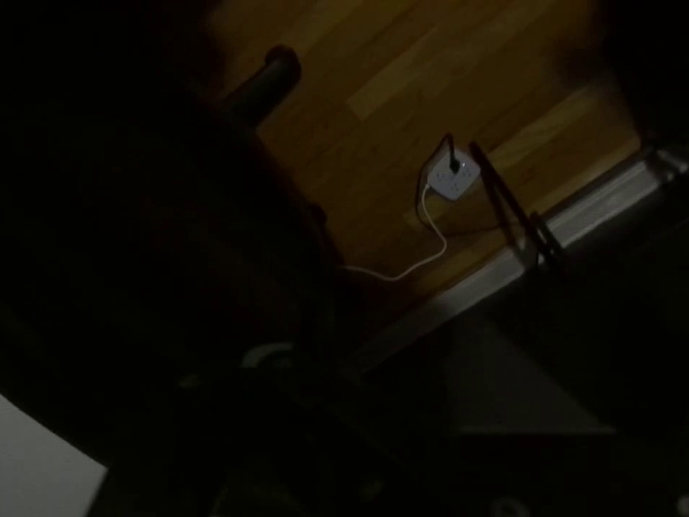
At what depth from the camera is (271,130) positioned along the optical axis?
1.207 m

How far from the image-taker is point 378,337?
1497 mm

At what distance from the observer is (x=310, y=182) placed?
1.281 m

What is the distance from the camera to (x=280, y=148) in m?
1.231
